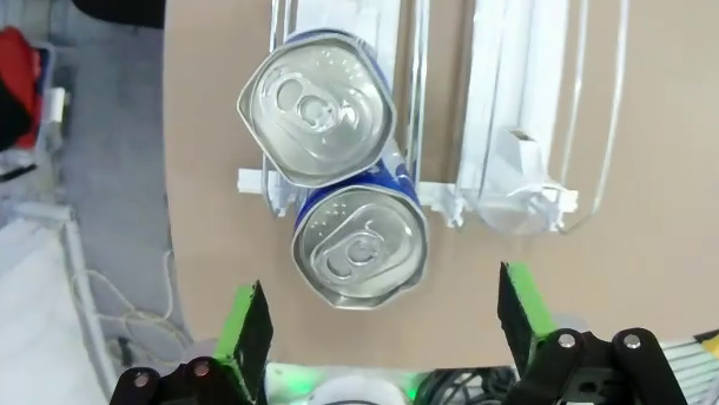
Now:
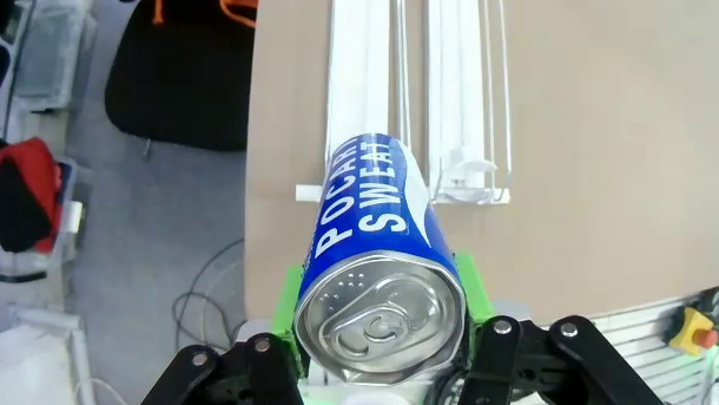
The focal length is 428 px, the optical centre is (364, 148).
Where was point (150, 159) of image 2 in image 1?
[138, 34]
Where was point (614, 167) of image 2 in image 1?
[716, 166]
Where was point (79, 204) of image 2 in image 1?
[61, 91]
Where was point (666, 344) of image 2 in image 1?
[694, 340]
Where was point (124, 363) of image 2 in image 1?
[118, 253]
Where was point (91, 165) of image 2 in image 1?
[76, 44]
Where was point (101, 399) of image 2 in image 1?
[98, 290]
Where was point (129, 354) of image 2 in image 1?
[122, 245]
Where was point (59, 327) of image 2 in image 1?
[52, 219]
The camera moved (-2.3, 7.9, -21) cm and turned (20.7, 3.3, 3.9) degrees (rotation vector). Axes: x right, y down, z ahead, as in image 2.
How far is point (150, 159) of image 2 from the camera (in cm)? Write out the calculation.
In image 1: (138, 34)
Lens distortion: too large to triangulate
Estimated depth ≈ 134.2 cm
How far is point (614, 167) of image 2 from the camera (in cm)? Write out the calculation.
In image 1: (716, 166)
Lens distortion: too large to triangulate
Estimated depth ≈ 50.8 cm
